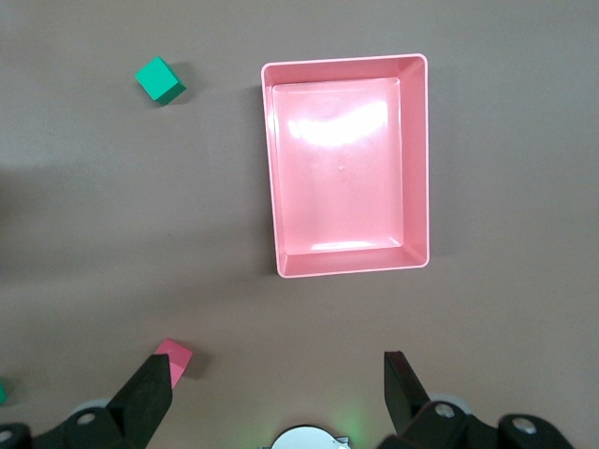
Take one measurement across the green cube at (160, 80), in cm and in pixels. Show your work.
Physical size ≈ 5.1 cm
Edges: (147, 91), (173, 71)
Apparent size = √((173 − 147)² + (91 − 71)²) = 33 px
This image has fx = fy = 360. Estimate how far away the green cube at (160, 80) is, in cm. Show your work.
Distance from the camera = focal length × physical size ÷ apparent size = 360 × 5.1 ÷ 33 = 55.6 cm
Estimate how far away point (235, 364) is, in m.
0.705
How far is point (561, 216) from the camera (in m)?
0.666
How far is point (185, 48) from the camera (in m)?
0.595
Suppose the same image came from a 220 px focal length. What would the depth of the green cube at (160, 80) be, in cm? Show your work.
Distance from the camera = focal length × physical size ÷ apparent size = 220 × 5.1 ÷ 33 = 34.0 cm
